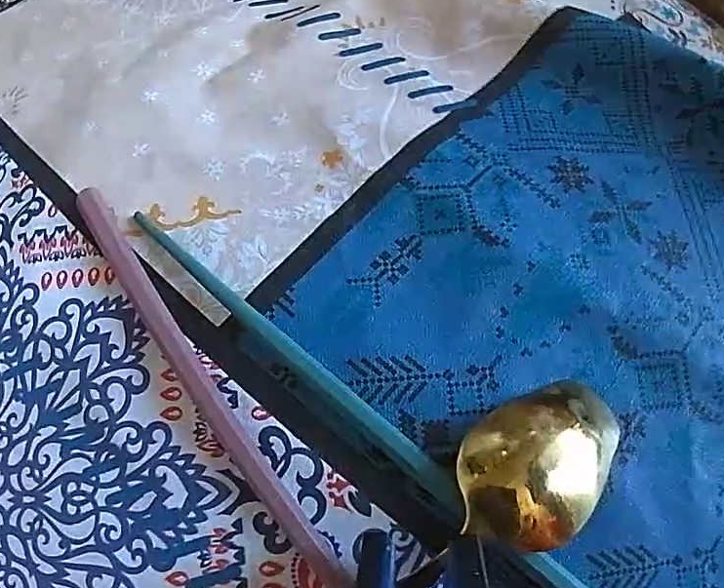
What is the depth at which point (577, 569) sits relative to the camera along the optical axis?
12.4 cm

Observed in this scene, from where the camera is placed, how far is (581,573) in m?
0.123

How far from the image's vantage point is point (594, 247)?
161 mm

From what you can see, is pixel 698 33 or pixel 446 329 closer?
pixel 446 329

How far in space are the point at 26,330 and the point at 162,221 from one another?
50 millimetres

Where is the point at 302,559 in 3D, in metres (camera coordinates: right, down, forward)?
(-0.015, 0.060, 0.128)

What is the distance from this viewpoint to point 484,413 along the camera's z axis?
5.56 inches

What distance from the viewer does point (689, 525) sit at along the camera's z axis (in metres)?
0.127

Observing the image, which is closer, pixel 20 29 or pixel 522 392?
pixel 522 392

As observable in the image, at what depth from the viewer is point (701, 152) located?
0.579 ft

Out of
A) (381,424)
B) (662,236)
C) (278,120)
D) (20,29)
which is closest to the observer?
(381,424)

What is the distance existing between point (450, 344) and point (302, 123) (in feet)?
0.277

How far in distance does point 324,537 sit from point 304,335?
0.051 m

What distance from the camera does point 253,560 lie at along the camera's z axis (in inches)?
5.05

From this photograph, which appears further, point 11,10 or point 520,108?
point 11,10

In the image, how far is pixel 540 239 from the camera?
0.531 ft

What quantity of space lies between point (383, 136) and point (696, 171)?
4.01 inches

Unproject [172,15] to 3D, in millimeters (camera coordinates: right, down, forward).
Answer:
(-75, -111, 210)

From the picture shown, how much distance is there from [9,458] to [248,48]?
0.152 metres

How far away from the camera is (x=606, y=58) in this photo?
0.594 feet

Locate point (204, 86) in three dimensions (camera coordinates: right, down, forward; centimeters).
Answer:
(-5.4, -7.1, 19.0)

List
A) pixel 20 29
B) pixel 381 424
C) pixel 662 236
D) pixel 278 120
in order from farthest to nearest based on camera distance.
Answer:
pixel 20 29, pixel 278 120, pixel 662 236, pixel 381 424

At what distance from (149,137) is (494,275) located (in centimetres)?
11.5
